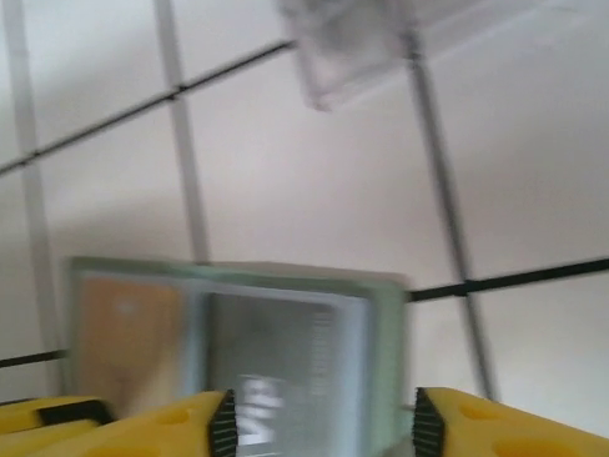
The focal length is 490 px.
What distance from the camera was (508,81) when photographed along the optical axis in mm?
148

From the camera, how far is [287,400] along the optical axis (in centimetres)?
16.9

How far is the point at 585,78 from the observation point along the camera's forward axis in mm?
139

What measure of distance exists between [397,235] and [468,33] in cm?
6.8

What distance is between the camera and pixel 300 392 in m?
0.166

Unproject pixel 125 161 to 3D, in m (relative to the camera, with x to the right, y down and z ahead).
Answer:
(-0.080, -0.030, 0.222)

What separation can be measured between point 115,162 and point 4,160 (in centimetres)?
8.4

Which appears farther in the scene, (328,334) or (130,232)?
(130,232)

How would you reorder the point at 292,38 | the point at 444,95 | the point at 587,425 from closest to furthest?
the point at 587,425 < the point at 444,95 < the point at 292,38

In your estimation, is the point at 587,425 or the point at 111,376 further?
the point at 111,376

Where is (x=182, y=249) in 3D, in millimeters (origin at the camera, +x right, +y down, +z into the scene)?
(-50, 9, 205)

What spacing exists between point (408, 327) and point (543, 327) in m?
0.040

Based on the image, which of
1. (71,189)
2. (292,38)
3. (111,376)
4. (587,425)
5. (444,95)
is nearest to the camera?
(587,425)

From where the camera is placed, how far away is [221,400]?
84mm

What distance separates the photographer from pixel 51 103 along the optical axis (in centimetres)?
24.7

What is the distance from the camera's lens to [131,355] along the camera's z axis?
20.4 centimetres

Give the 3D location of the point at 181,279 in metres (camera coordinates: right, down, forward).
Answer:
(-0.050, 0.021, 0.203)

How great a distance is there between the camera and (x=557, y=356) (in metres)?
0.140

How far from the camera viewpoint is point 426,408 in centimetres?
8.2

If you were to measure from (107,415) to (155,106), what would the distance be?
0.413 feet

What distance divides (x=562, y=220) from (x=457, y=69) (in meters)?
0.057

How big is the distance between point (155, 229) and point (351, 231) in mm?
90
